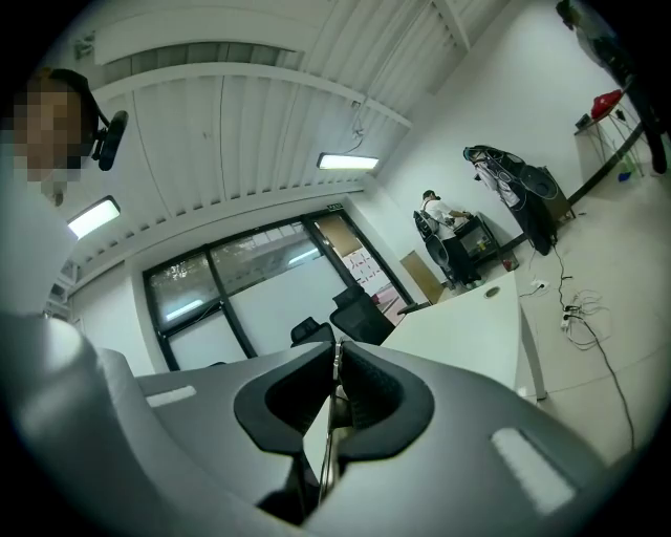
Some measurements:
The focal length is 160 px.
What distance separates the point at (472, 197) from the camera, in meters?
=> about 1.927 m
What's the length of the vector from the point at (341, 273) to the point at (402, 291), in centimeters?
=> about 122.9 cm
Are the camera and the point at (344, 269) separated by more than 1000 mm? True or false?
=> true
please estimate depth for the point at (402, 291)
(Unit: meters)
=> about 2.732 m
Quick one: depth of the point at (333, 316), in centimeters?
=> about 135.3 cm
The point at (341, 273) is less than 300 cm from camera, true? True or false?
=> true
